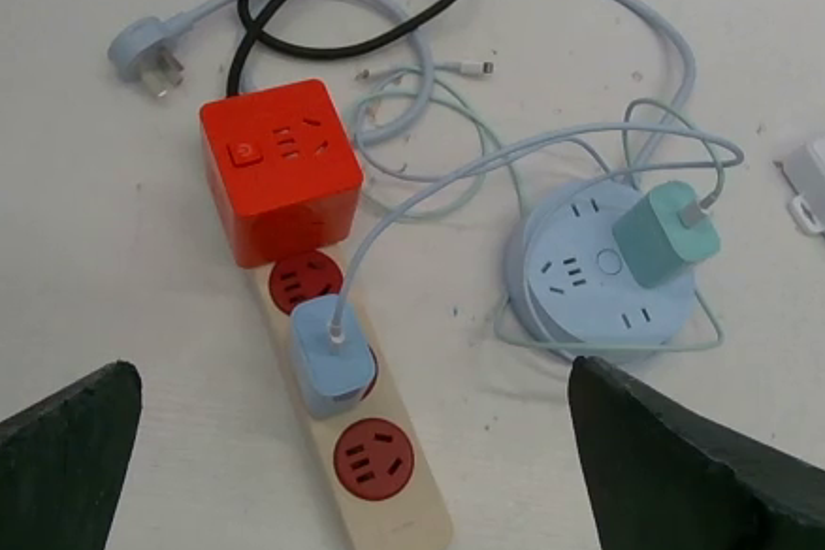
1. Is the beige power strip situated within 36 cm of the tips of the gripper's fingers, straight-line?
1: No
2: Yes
2
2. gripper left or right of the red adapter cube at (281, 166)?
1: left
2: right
2
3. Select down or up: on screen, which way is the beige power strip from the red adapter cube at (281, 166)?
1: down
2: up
1
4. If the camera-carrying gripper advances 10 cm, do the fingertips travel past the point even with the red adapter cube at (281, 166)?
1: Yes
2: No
2
